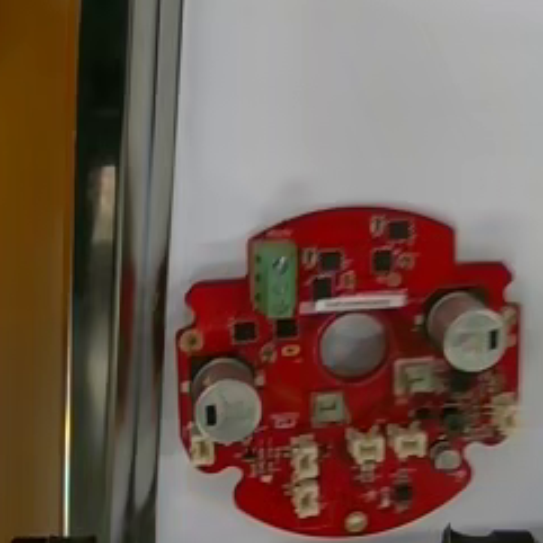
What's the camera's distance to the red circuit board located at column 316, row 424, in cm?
23.0 cm, roughly.
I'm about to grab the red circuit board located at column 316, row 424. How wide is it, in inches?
3.6 in
